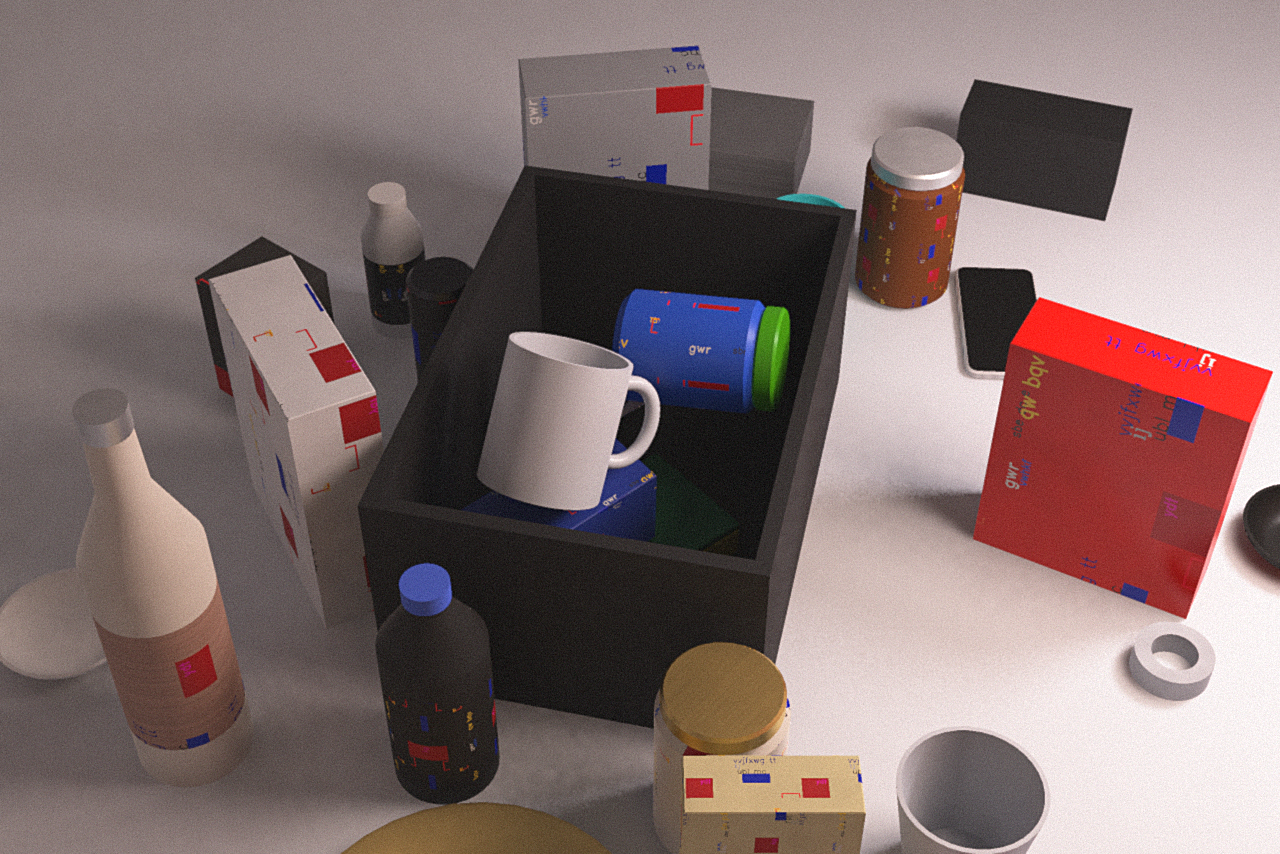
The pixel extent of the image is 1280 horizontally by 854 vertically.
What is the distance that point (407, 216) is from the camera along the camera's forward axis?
1.392m

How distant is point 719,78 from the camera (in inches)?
68.99

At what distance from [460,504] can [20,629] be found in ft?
1.050

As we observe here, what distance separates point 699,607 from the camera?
1.063m

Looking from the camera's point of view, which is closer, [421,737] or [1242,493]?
[421,737]

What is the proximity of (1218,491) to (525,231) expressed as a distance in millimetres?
545

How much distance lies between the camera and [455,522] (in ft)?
3.483

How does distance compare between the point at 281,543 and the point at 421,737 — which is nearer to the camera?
the point at 421,737

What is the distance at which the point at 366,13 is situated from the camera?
72.73 inches

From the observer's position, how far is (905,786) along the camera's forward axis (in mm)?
1041

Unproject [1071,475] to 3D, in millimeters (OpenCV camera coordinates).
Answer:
(299, 34, 1197)

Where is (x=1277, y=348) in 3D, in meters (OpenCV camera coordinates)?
(0.534, -0.066, 1.444)

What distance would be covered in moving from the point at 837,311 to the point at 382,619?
39.8cm

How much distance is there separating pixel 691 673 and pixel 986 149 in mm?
733

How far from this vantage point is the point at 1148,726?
1158 millimetres

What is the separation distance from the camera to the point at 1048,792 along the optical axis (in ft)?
3.327
